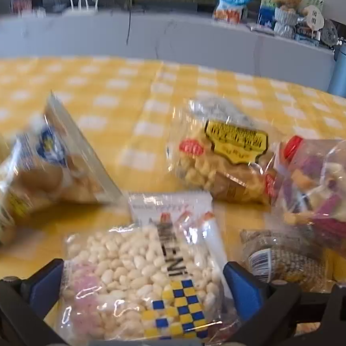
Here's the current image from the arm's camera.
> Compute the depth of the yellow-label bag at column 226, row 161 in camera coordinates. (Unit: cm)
about 22.7cm
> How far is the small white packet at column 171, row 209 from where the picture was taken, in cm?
about 20.8cm
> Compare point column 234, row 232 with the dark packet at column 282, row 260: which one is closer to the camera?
the dark packet at column 282, row 260
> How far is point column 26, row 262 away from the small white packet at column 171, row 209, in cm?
about 10.5cm
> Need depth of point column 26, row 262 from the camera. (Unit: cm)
about 16.8cm
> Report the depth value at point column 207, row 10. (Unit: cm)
about 159.1cm
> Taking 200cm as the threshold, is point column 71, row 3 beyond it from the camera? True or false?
false
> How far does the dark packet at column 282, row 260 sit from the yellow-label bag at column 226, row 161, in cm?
about 9.4cm
